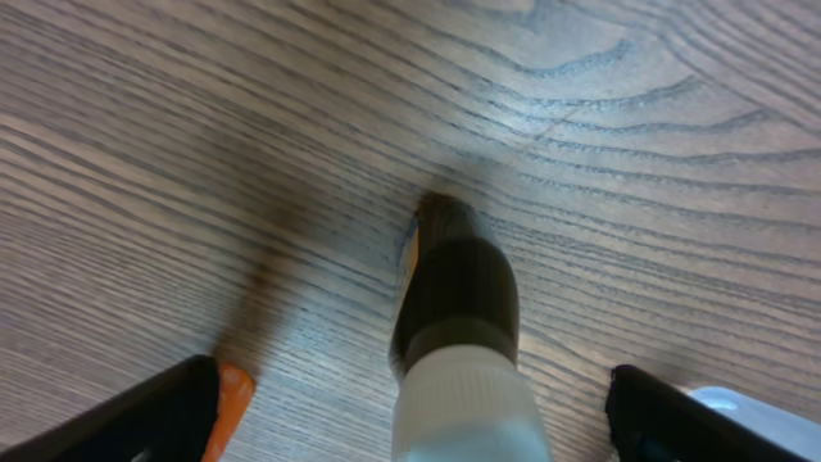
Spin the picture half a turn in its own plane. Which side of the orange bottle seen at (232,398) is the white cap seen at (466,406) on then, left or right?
left

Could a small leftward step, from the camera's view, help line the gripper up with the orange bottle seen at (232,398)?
yes

